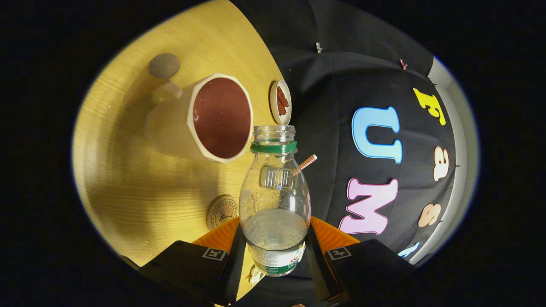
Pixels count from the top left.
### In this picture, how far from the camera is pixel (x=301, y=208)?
9.6 centimeters

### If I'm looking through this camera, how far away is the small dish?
56.0 centimeters

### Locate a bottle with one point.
(x=274, y=201)

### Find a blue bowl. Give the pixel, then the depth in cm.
I don't see the blue bowl anywhere in the frame.

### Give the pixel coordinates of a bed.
I don't see a bed.

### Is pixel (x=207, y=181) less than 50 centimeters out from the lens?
yes

